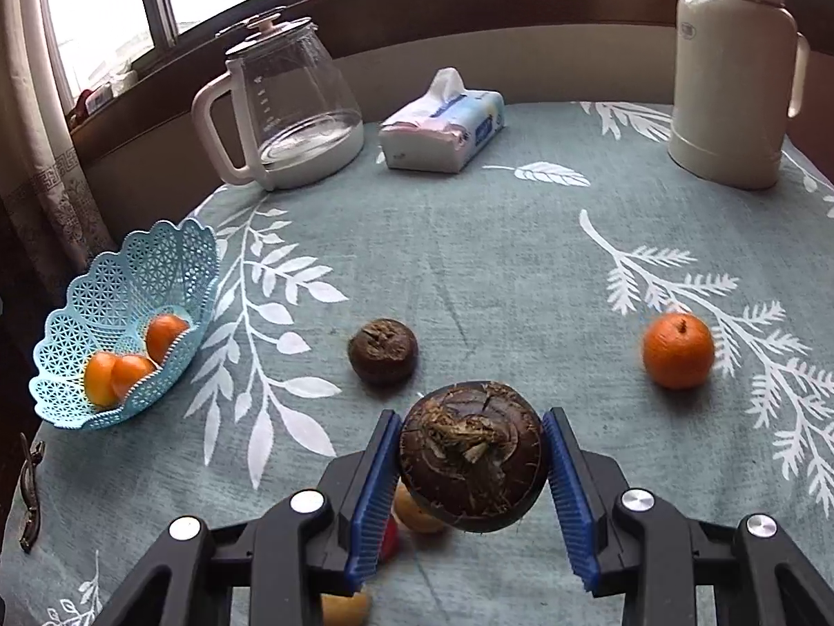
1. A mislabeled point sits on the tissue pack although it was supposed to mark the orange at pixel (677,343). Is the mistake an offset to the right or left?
left
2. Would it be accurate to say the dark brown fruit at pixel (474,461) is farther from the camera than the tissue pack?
no
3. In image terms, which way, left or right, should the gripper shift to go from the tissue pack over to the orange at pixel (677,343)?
right
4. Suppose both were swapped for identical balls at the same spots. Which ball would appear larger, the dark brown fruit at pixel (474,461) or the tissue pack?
the dark brown fruit
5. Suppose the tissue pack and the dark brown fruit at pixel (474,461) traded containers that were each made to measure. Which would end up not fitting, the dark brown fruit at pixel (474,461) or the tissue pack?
the tissue pack
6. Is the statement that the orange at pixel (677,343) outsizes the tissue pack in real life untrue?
yes
